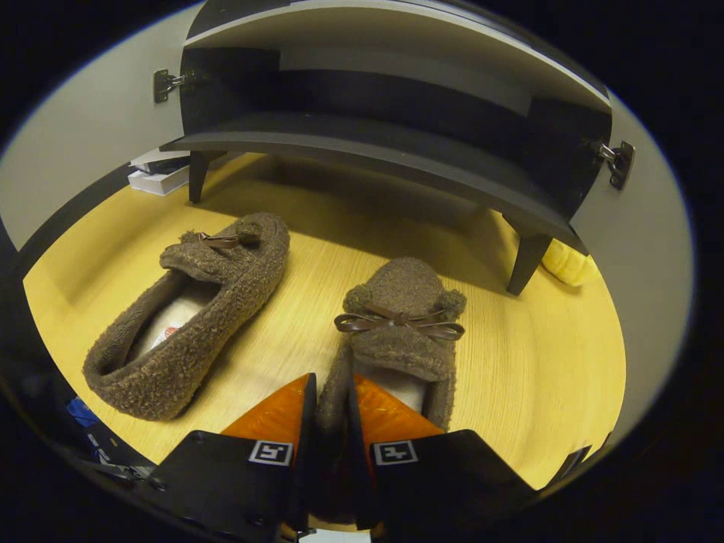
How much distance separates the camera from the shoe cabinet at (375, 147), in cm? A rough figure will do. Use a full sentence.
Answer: Looking through the camera, the shoe cabinet at (375, 147) is about 19 cm away.
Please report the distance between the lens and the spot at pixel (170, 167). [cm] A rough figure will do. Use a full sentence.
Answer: The range from the camera to the spot at pixel (170, 167) is 28 cm.
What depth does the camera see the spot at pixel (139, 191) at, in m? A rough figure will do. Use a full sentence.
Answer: Relative to the camera, the spot at pixel (139, 191) sits at a depth of 0.28 m.
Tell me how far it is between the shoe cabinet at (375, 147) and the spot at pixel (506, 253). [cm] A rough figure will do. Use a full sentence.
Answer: Taking depth into account, the shoe cabinet at (375, 147) and the spot at pixel (506, 253) are 25 cm apart.
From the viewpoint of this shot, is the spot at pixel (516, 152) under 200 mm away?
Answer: no
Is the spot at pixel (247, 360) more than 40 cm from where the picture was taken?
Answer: no
